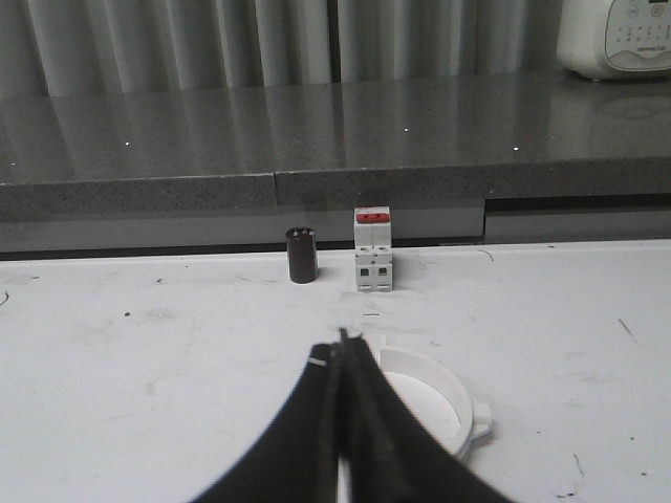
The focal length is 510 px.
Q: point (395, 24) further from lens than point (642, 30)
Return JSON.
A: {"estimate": true}
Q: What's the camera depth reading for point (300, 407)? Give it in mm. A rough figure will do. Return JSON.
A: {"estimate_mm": 85}
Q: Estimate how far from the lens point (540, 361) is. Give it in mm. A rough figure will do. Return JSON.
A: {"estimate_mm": 399}
